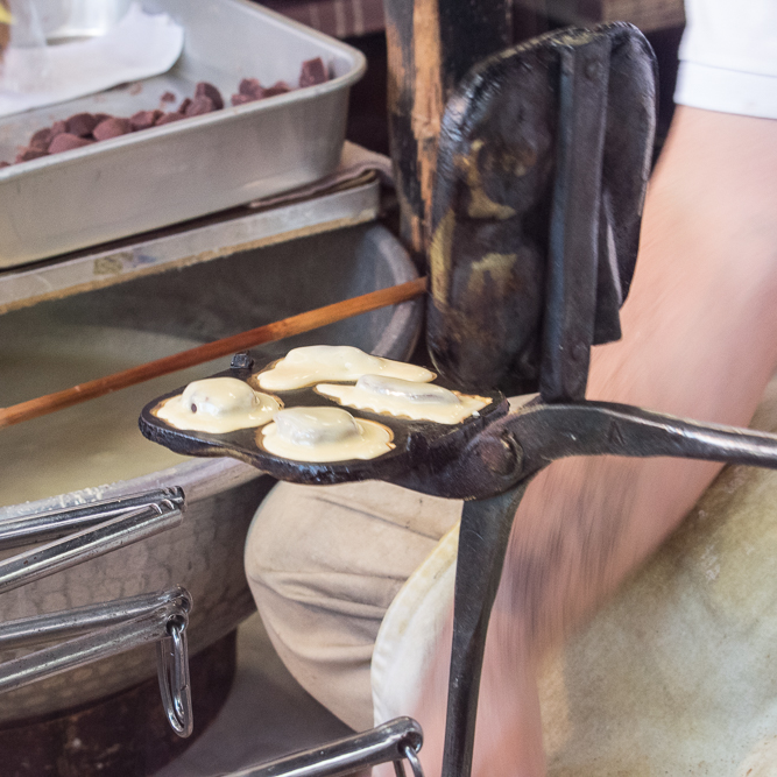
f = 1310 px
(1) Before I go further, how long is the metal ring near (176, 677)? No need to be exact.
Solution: My estimate is 42mm.
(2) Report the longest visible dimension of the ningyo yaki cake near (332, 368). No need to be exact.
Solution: It measures roughly 56mm.
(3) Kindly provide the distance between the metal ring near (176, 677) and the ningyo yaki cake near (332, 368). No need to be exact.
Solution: Somewhere around 130mm.
